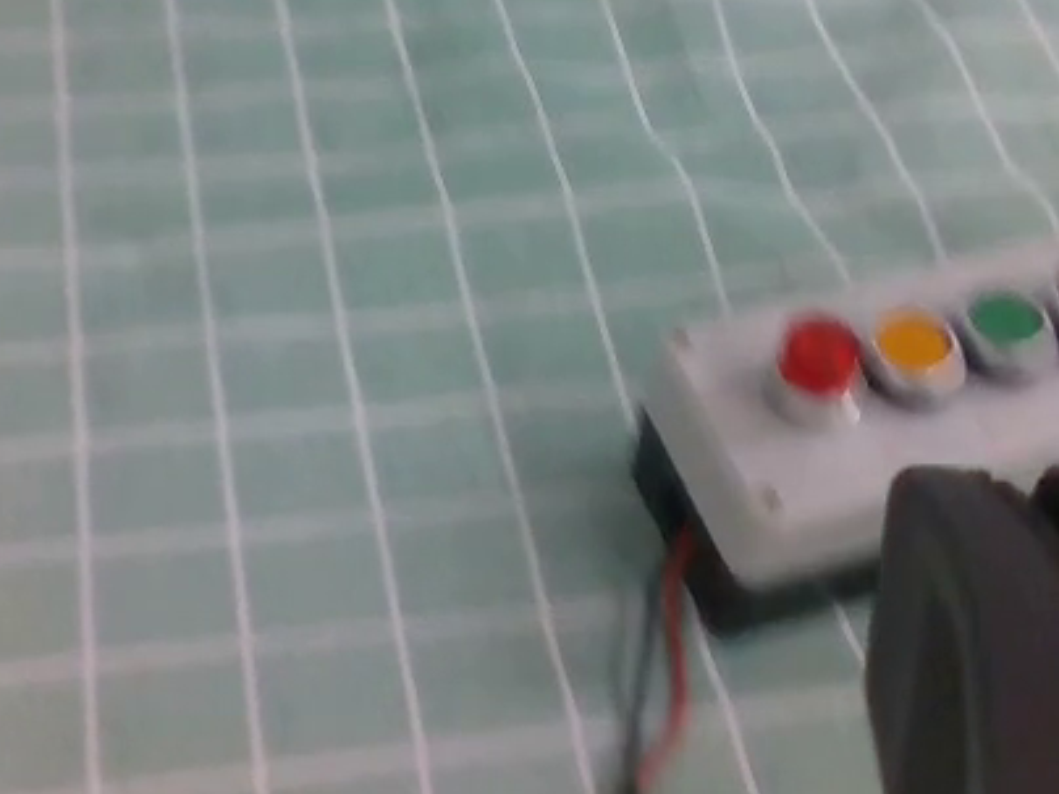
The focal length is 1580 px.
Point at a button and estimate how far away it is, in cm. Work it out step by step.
Position in the image: (918, 365)
Edge pixels: (866, 357), (960, 357)
Size in the image = 960 - 866 = 94 px
True size ~ 2.8 cm
Distance from the camera = focal length * true size / size in the image = 1580 * 2.8 / 94 = 47.1 cm
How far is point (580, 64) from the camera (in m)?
0.673
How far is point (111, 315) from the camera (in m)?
0.576
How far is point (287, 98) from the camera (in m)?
0.653
